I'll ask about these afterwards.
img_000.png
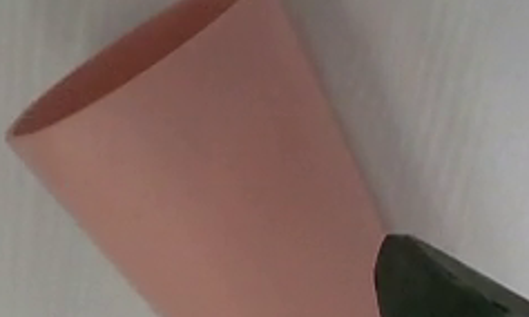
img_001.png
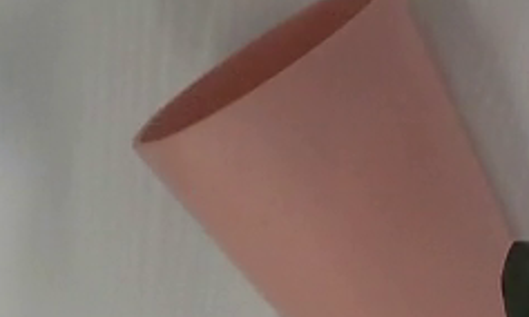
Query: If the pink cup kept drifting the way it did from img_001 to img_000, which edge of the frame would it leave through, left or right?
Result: Left
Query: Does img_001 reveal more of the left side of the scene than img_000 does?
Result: Yes
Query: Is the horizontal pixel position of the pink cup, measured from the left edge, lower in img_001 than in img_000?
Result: No
